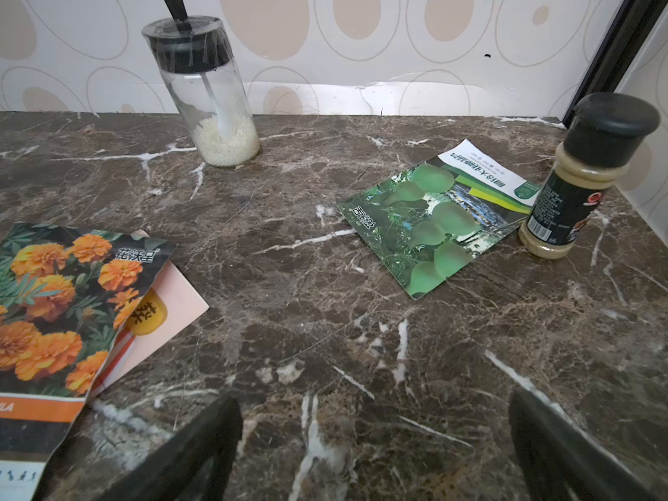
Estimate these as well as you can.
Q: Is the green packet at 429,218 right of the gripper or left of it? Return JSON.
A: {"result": "right"}
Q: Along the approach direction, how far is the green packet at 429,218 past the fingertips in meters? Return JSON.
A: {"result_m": 0.173}
